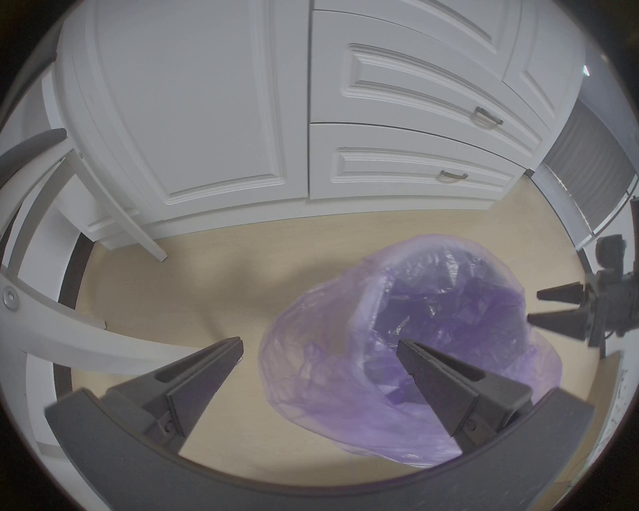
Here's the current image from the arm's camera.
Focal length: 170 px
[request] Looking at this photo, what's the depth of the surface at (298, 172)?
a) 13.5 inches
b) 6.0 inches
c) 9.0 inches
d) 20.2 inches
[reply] a
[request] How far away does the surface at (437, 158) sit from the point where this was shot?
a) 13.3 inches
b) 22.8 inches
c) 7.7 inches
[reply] a
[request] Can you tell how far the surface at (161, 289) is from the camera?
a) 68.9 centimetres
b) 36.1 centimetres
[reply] b
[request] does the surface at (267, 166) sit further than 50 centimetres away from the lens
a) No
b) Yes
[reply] a
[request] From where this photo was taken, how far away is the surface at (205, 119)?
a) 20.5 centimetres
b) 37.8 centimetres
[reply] a
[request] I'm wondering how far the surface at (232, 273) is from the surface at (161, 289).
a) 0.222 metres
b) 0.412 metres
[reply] a
